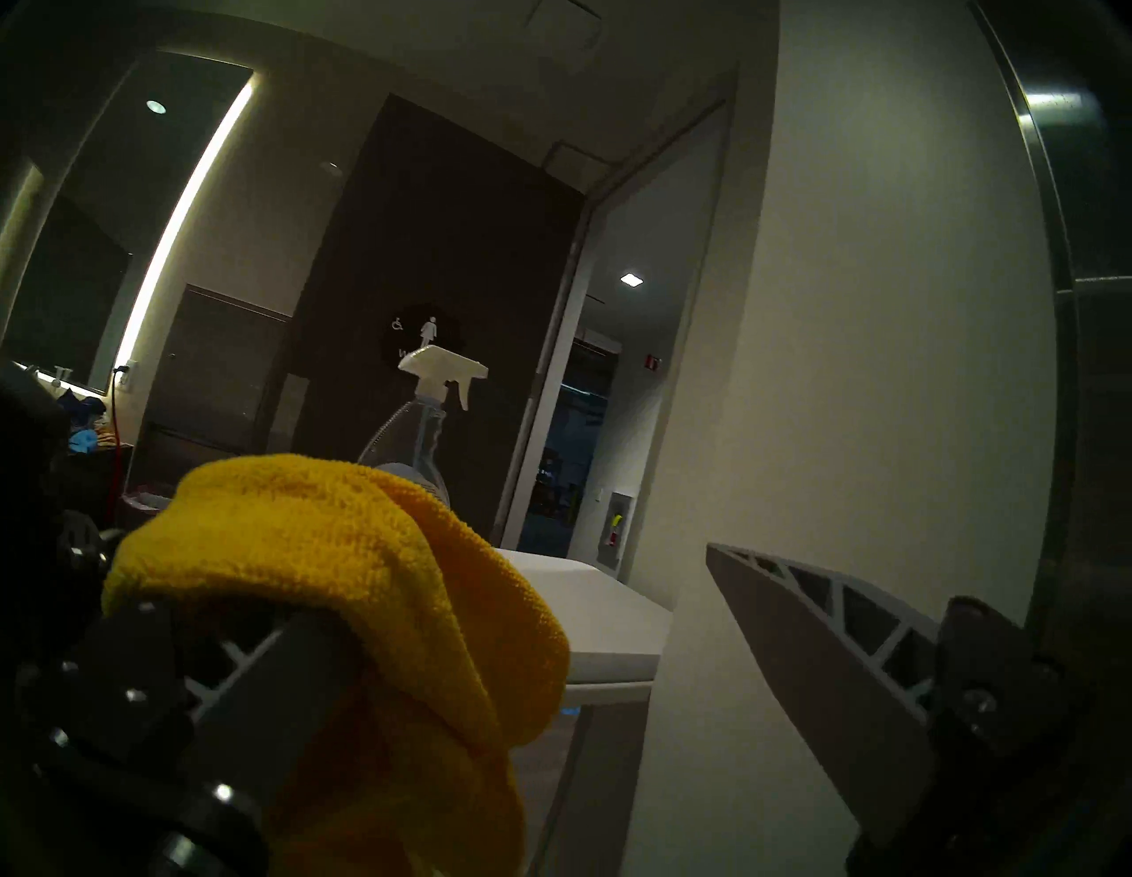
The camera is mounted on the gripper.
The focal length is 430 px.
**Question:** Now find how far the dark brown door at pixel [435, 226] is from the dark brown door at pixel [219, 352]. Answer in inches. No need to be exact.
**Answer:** The Euclidean distance from the dark brown door at pixel [219, 352] to the dark brown door at pixel [435, 226] measures 36 inches.

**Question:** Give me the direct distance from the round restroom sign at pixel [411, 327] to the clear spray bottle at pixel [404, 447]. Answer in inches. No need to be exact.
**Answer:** The 3D distance between the round restroom sign at pixel [411, 327] and the clear spray bottle at pixel [404, 447] comes to 48 inches.

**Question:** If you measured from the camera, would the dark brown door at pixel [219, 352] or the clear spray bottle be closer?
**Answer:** Of the dark brown door at pixel [219, 352] and the clear spray bottle, the shallower in depth is the clear spray bottle.

